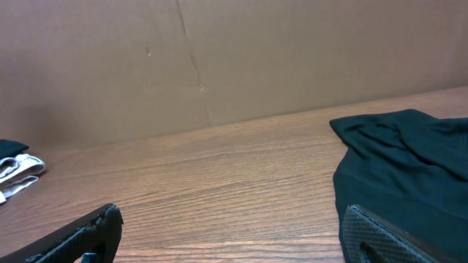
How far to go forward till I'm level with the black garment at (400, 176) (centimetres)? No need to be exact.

21 centimetres

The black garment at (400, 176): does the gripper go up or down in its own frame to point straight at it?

down

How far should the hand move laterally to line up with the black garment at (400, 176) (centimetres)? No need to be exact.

right 24 centimetres

